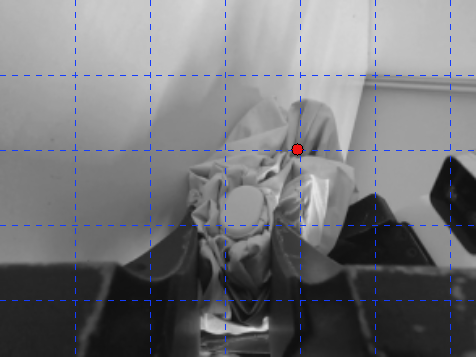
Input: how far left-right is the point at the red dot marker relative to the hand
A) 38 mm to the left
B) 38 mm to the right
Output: B)
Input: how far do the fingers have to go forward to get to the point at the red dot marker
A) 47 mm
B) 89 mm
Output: A)
